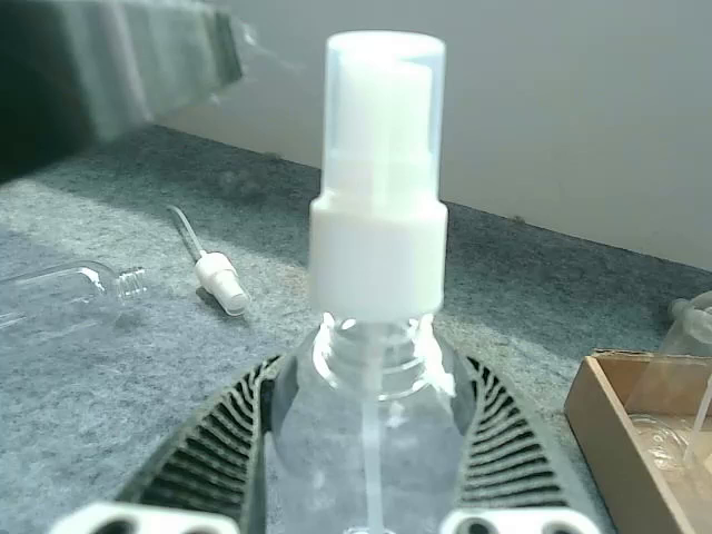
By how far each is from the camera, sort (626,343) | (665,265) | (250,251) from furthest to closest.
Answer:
(665,265), (250,251), (626,343)

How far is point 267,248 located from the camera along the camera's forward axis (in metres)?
0.382

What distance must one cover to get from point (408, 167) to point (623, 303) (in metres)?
0.362

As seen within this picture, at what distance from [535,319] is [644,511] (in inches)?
6.14

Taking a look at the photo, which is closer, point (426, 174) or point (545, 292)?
point (426, 174)

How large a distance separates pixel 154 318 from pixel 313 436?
0.816 feet

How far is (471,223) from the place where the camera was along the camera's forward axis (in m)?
0.455

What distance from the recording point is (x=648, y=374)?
0.271 m

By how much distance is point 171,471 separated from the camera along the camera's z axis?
0.264 ft

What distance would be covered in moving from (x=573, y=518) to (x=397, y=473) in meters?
0.028

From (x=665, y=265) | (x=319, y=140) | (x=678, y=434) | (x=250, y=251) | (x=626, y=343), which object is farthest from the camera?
(x=319, y=140)

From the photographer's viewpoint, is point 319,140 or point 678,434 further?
point 319,140

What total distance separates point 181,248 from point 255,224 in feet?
0.210

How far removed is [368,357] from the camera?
0.083m

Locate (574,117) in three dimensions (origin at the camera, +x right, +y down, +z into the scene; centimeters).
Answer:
(16.7, -12.2, 41.0)

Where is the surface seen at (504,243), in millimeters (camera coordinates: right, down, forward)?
(116, -21, 431)

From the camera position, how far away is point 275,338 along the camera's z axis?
0.995 ft

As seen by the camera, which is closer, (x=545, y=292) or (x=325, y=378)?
(x=325, y=378)

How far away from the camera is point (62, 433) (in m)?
0.235

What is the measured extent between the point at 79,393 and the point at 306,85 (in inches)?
13.11

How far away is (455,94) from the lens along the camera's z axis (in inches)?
17.00

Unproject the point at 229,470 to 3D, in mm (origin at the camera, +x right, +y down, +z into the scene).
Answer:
(-24, 35, 86)

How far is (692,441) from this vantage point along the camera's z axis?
0.900 feet
